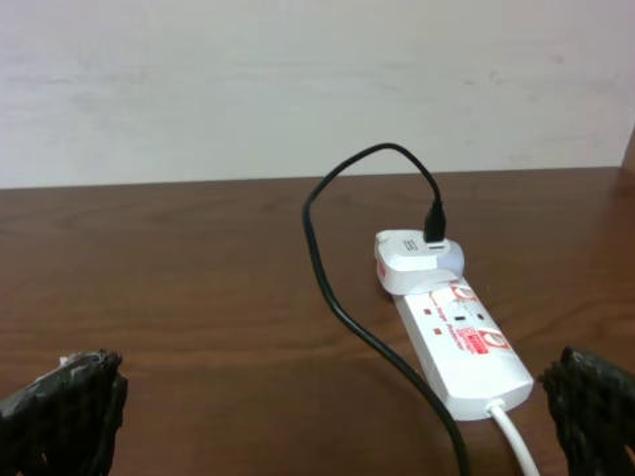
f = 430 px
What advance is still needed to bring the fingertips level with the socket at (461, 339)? 17.3 cm
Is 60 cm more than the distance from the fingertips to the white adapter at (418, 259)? yes
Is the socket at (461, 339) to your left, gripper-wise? no
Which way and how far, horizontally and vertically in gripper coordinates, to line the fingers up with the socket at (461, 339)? 9.2 cm right / 12.0 cm down
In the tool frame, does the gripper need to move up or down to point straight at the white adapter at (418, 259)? down
